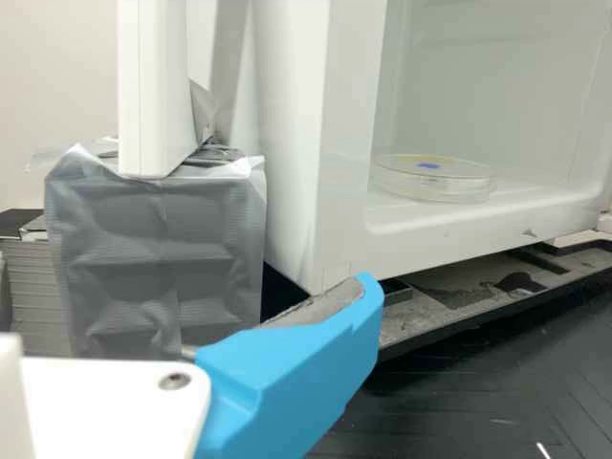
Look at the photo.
Q: Estimate the camera's range to the incubator at <421, 239>. No need to be exact. Reply in plain English.
A: Measured from the camera, the incubator at <421, 239> is 25 centimeters away.
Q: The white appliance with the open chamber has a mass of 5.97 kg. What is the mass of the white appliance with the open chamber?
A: The white appliance has a mass of 5.97 kg.
Q: How much extra distance from the camera does the surface at <5, 118> have compared with the surface at <334, 208>? No need to be exact. Reply in plain English.
A: How much farther the surface at <5, 118> is than the surface at <334, 208> from the camera: 31 centimeters.
Q: Give me the depth of the surface at <463, 142>. No need to be exact. Reply in plain English.
A: The distance between the lens and the surface at <463, 142> is 45 centimeters.
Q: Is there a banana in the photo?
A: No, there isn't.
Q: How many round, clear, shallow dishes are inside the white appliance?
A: Just one.
Q: Say the depth of the surface at <57, 105>. No need to be exact. Reply in plain English.
A: In this image, the depth of the surface at <57, 105> is roughly 52 centimeters.
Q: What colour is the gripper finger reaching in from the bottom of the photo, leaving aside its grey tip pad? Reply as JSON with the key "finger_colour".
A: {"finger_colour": "blue"}
